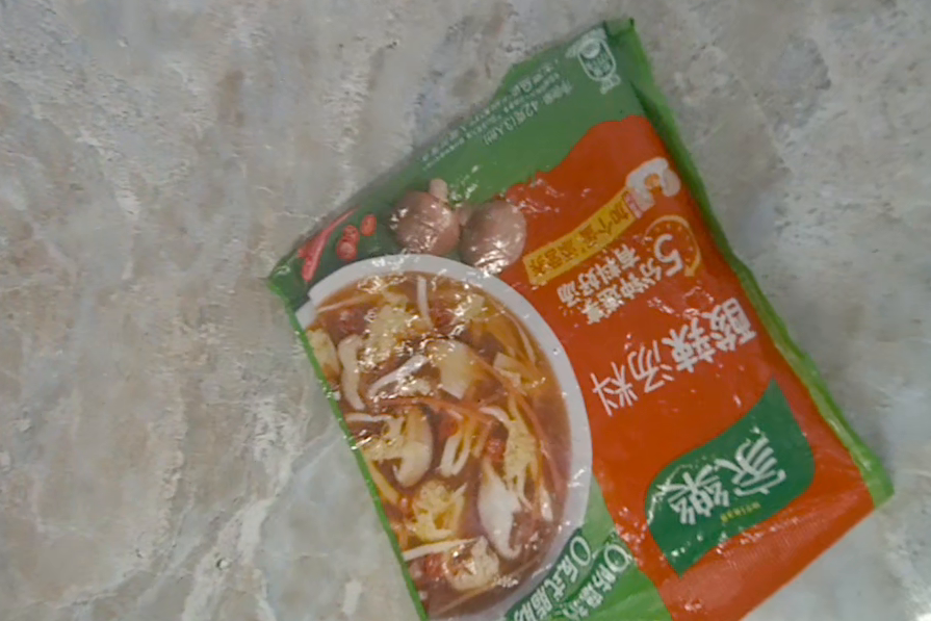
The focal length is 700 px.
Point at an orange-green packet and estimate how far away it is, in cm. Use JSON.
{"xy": [616, 460], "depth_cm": 17.7}
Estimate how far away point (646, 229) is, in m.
0.169
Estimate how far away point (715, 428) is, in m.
0.168
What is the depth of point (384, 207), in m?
0.189
